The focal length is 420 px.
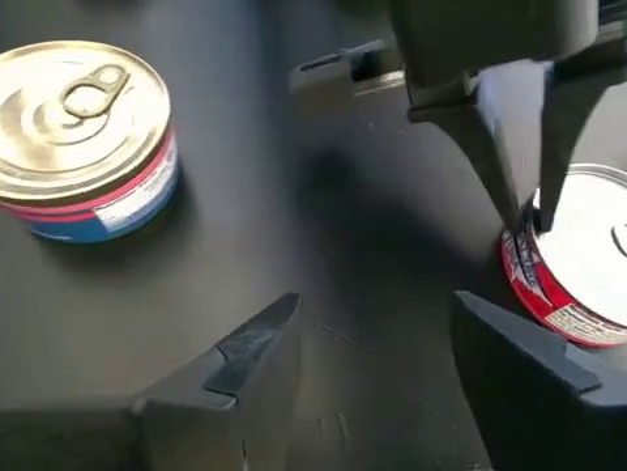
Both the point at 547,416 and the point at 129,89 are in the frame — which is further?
the point at 129,89

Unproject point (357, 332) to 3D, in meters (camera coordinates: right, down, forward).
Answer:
(0.020, 0.044, 0.190)

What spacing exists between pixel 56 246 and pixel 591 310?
0.759ft

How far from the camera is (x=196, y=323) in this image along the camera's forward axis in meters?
0.187

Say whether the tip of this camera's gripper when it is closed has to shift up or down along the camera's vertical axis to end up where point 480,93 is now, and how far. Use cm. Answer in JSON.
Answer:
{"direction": "up", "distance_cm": 7.1}

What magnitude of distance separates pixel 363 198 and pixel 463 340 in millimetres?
138

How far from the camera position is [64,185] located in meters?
0.165

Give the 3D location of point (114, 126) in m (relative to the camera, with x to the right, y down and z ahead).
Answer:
(-0.082, -0.045, 0.181)

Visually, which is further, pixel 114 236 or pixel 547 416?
pixel 114 236

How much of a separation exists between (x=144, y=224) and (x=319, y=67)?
0.360ft

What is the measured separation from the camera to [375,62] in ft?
0.607

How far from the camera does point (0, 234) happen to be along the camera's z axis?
200 millimetres

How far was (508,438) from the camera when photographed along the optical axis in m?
0.074

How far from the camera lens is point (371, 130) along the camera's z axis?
0.248 meters

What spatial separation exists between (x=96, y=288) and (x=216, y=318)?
0.178 ft

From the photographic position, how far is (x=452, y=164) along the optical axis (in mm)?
241

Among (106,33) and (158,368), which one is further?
(106,33)

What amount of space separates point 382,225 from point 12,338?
0.168 m

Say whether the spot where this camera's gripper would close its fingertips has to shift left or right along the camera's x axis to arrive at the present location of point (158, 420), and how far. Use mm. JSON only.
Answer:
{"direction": "left", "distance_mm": 32}

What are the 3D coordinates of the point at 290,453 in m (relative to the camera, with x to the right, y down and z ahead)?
(-0.009, 0.085, 0.165)

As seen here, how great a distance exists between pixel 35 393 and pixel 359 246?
14.7cm

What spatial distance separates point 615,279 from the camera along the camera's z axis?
0.550 feet

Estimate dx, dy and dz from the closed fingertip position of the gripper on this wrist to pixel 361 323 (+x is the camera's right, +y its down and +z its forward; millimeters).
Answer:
(4, 21, 84)

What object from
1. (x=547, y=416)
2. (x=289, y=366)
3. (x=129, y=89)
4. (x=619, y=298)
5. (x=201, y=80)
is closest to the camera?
(x=547, y=416)

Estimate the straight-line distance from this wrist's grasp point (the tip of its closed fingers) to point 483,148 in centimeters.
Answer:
9.1

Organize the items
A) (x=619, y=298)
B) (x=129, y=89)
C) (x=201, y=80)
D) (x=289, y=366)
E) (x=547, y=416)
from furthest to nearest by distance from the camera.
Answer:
1. (x=201, y=80)
2. (x=129, y=89)
3. (x=619, y=298)
4. (x=289, y=366)
5. (x=547, y=416)

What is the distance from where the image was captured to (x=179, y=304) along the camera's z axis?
0.190 metres
